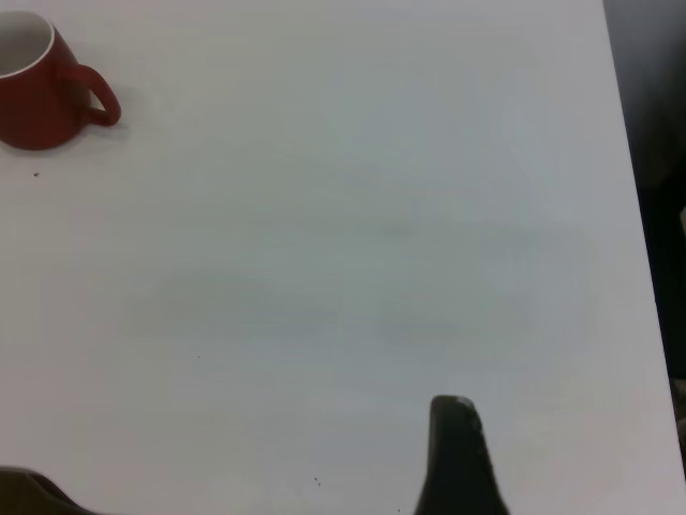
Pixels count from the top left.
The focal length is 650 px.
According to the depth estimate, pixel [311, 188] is fifty-seven centimetres from the camera.
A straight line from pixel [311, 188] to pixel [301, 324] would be thirteen centimetres long.
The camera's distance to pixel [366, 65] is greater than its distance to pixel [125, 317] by thirteen centimetres.
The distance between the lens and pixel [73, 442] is forty-six centimetres.
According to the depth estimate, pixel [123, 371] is forty-eight centimetres from the camera.
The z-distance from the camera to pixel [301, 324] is fifty centimetres.
